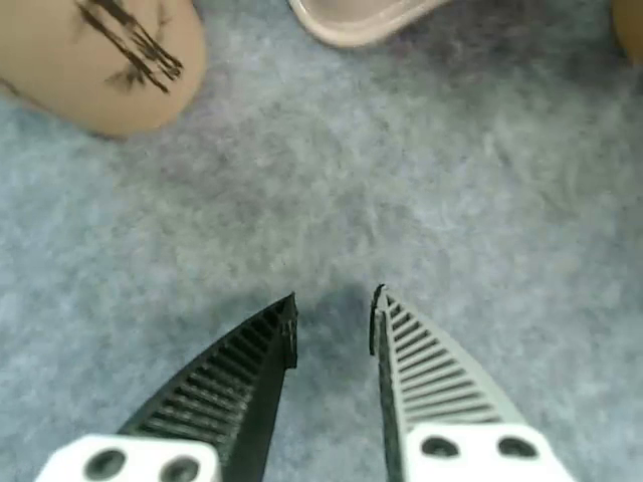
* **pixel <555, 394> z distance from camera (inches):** 5
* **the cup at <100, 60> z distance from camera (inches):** 4
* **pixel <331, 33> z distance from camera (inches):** 5
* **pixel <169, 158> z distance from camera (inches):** 6
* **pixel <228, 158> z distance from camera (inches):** 5
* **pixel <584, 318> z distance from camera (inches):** 5
